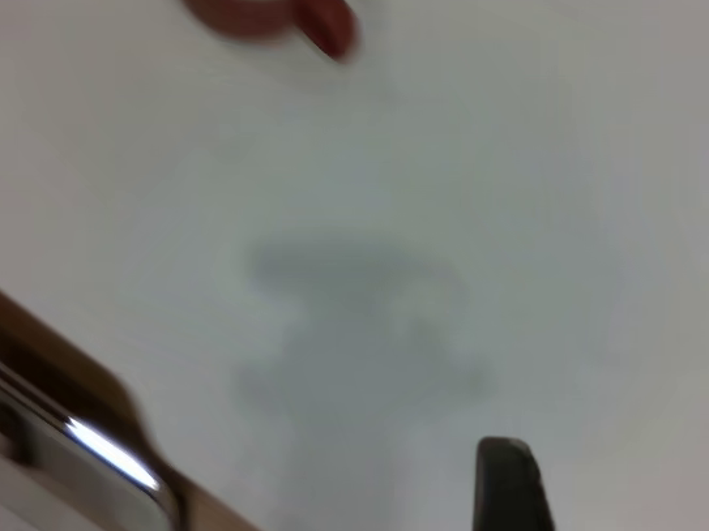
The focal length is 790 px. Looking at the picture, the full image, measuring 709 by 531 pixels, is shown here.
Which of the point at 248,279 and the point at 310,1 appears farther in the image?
the point at 248,279

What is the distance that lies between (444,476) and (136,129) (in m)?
0.298

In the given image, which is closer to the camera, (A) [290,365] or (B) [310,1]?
(B) [310,1]

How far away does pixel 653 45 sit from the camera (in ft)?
1.732

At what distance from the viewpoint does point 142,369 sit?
1.634 ft

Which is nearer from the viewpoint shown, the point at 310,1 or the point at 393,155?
the point at 310,1

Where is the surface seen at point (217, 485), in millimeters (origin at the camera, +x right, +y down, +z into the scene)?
(-88, 141, 509)

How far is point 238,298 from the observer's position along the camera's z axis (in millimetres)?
503

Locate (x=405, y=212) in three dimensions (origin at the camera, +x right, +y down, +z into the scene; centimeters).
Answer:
(3.3, -3.5, 51.4)

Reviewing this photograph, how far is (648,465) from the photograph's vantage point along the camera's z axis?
1.796 feet

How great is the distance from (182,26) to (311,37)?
0.268 ft

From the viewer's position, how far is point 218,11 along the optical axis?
47.7 centimetres

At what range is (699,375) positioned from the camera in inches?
21.62

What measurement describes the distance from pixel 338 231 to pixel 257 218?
0.052 meters

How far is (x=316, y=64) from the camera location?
497 millimetres

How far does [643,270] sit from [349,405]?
218 millimetres

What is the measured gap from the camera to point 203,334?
0.501 metres

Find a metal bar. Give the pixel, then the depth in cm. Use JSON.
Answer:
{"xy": [92, 448], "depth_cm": 49.3}
